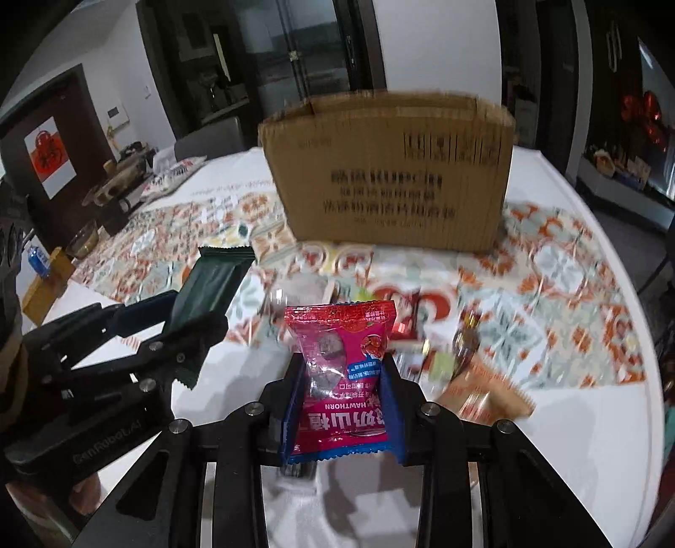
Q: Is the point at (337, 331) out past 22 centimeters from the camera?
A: no
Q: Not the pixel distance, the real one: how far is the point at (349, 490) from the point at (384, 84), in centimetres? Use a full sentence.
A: The actual distance between the point at (349, 490) and the point at (384, 84) is close to 144.9 centimeters.
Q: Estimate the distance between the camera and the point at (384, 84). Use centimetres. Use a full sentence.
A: The z-distance from the camera to the point at (384, 84) is 97.9 centimeters.
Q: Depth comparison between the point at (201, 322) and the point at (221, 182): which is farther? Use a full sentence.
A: Depth comparison of the point at (201, 322) and the point at (221, 182): the farther is the point at (221, 182).
